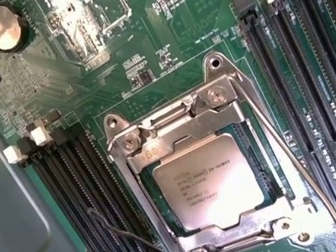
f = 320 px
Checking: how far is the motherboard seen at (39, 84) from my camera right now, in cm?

Roughly 16.4 cm

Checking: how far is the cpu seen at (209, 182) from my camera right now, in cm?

Roughly 15.0 cm

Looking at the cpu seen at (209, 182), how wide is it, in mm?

Roughly 43 mm

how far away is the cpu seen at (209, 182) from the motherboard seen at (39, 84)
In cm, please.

Roughly 10.0 cm

